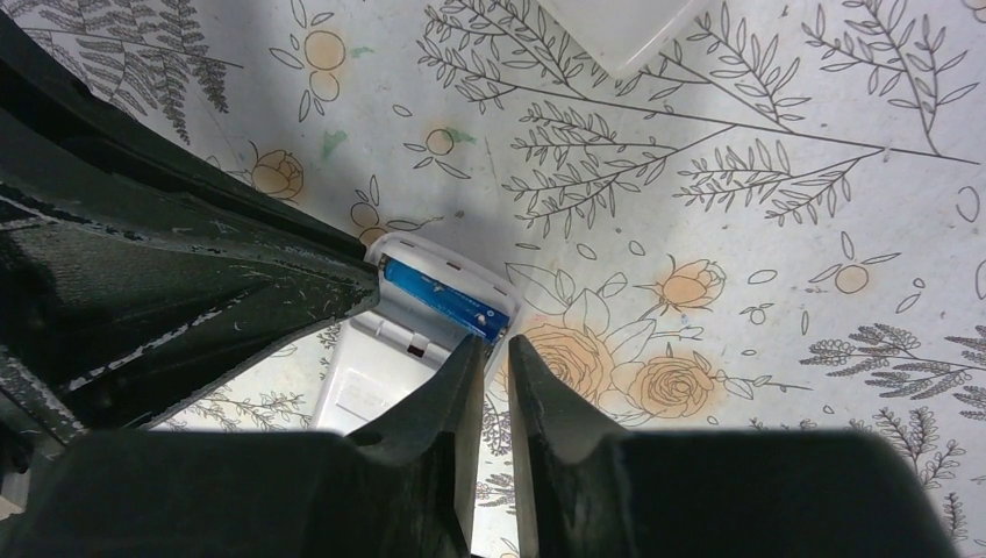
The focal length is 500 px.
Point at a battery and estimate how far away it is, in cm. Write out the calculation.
Position in the image: (447, 299)
Edges: (385, 261), (501, 331)
Span in the image = sqrt((501 - 385)^2 + (331 - 261)^2) = 135 px
Real span ≈ 4.2 cm
Depth = focal length * real span / span in the image = 500 * 4.2 / 135 = 15.6 cm
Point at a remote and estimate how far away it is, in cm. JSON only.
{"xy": [362, 390], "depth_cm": 17.4}
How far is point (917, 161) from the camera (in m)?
0.14
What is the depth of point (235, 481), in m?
0.03
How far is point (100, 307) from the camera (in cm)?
11.3
